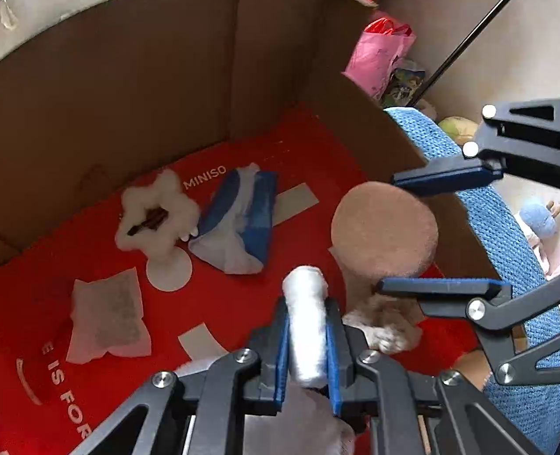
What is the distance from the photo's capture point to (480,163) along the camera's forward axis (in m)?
0.095

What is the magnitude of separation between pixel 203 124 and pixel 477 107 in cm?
90.9

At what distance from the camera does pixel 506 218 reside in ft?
0.830

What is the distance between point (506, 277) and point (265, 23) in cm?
32.5

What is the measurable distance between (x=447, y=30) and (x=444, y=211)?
896mm

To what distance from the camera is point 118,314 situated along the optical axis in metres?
0.138

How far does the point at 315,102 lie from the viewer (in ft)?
0.673

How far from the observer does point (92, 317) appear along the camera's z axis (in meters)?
0.133

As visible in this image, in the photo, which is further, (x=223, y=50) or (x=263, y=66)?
(x=263, y=66)

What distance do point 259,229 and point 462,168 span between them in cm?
11.9

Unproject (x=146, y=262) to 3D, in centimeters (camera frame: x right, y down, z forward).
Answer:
(-9.0, 2.2, 16.5)

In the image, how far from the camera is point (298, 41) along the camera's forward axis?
15.3 centimetres

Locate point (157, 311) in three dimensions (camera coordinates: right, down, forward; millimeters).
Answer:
(-79, 52, 153)

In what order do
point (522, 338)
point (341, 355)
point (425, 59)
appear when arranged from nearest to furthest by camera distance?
point (341, 355) → point (522, 338) → point (425, 59)

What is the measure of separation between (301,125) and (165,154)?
116mm

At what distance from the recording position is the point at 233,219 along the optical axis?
167mm

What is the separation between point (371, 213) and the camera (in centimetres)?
12.6

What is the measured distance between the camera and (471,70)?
0.599m

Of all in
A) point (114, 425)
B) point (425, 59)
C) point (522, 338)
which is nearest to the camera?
point (114, 425)

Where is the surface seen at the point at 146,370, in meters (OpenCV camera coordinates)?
(-0.085, 0.087, 0.136)

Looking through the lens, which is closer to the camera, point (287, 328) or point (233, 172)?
point (287, 328)

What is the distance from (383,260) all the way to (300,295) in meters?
0.044
